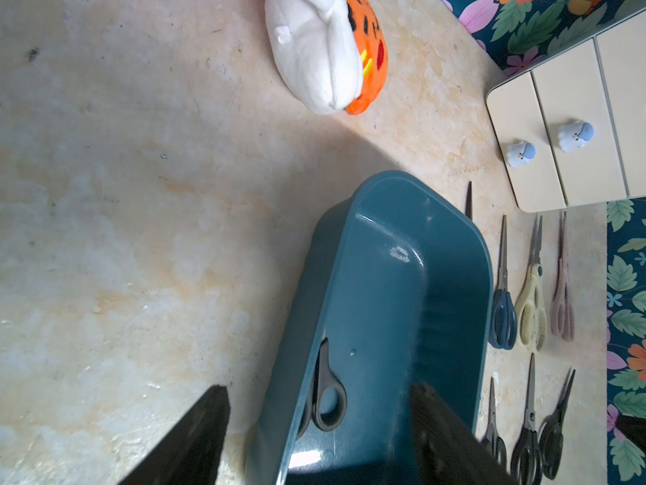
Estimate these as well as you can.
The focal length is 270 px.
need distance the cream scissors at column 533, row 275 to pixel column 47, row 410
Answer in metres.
0.524
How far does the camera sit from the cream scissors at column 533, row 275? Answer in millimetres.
398
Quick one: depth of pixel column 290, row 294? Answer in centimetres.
20.5
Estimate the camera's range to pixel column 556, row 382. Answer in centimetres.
44.3
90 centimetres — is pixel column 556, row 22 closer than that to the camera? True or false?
True
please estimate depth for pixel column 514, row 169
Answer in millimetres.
377
